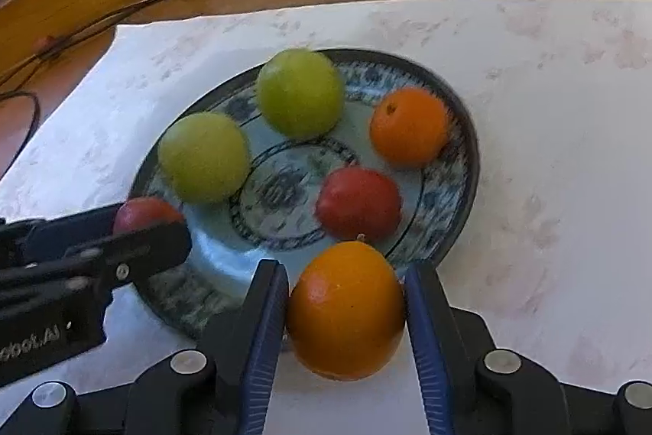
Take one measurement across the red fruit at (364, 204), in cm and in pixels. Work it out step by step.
True span ≈ 3.2 cm
Opposite edges: (318, 199), (400, 208)
Span in pixels = √((400 - 318)² + (208 - 199)²) = 82 px
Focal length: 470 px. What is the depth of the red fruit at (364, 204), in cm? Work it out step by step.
Distance from the camera = focal length × true span / span in pixels = 470 × 3.2 / 82 = 18.3 cm
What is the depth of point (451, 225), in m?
0.18
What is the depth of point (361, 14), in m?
0.34
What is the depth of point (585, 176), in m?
0.19
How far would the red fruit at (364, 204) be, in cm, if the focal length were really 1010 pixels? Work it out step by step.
Distance from the camera = focal length × true span / span in pixels = 1010 × 3.2 / 82 = 39.4 cm
